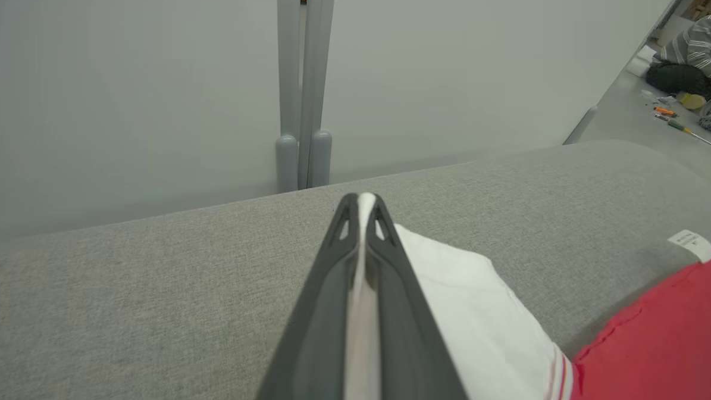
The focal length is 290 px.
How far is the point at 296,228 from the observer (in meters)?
0.234

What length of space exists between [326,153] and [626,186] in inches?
18.75

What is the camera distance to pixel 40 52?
30.5 cm

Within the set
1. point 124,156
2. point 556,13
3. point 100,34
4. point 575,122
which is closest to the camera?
point 100,34

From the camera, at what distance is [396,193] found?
28.6cm

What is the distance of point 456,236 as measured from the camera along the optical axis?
0.245 m

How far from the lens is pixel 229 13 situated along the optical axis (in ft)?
1.187

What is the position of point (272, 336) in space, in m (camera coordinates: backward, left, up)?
(-0.169, 0.048, -0.078)

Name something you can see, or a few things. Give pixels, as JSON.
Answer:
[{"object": "white sleeve", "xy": [478, 316]}]

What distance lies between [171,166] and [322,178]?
284 mm

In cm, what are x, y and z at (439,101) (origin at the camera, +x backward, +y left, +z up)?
(-62.8, -18.4, 21.6)

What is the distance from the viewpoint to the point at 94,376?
141 millimetres

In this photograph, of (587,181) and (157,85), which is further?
(157,85)

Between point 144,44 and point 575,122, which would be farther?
point 575,122

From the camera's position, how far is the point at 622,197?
0.334m

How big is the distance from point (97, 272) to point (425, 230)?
238mm

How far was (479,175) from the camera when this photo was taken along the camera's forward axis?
13.08 inches

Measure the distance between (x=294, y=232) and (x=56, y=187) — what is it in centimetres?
45.2
